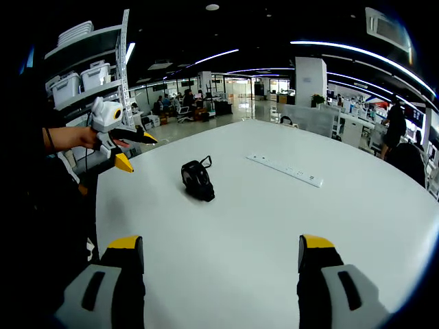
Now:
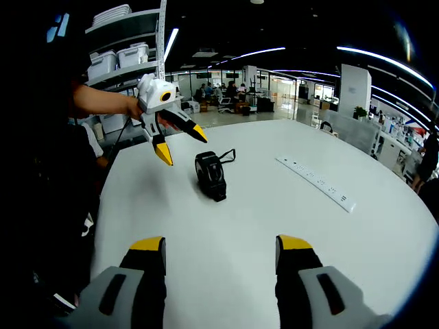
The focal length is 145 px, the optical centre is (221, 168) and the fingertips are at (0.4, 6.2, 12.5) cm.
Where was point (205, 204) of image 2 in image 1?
[197, 206]
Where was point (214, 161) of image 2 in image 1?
[199, 168]
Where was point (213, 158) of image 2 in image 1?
[198, 166]
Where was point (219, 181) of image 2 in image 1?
[207, 184]
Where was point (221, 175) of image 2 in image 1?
[207, 178]
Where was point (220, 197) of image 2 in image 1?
[211, 197]
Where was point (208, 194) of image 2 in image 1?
[198, 197]
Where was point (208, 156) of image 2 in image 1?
[193, 165]
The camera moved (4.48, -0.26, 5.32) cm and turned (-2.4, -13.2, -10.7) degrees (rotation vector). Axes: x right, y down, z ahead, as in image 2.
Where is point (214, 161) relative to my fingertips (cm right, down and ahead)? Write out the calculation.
In image 1: (199, 168)
Lens distortion: small
Without the rotation = (199, 168) rotated by (2.4, 13.2, 10.7) degrees = (233, 161)
Shift in x = 233 − 214 = 19 px
Pixels from centre = 233 − 221 = 12 px
Depth = (focal length × move right − pixels from centre × move ahead) / shift = (145 × 4.48 − 12 × 5.32) / 19 = (649.6 − 63.84) / 19 = 585.76 / 19 = 30.8 cm
Right of the camera ≈ -1.6 cm
Down from the camera ≈ -1.6 cm
Offset = (right, down, depth) − fingertips = (-1.6, -1.6, 30.8) − (0.4, 6.2, 12.5) = (-2.0, -7.8, 18.3) cm
Would closing now pinch that exact spot? no
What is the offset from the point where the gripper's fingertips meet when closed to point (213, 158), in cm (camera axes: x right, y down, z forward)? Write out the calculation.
In image 1: (198, 166)
Lens distortion: small
Without the rotation = (198, 166) rotated by (2.4, 13.2, 10.7) degrees = (233, 159)
Shift in x = 233 − 213 = 20 px
Pixels from centre = 233 − 221 = 12 px
Depth = (focal length × move right − pixels from centre × move ahead) / shift = (145 × 4.48 − 12 × 5.32) / 20 = (649.6 − 63.84) / 20 = 585.76 / 20 = 29.3 cm
Right of the camera = (x − centre x) × depth / focal length = (213 − 221) × 29.3 / 145 = -1.6 cm
Down from the camera = (y − centre y) × depth / focal length = (158 − 168) × 29.3 / 145 = -2.0 cm
Offset = (right, down, depth) − fingertips = (-1.6, -2.0, 29.3) − (0.4, 6.2, 12.5) = (-2.0, -8.2, 16.8) cm
Would closing now pinch that exact spot? no
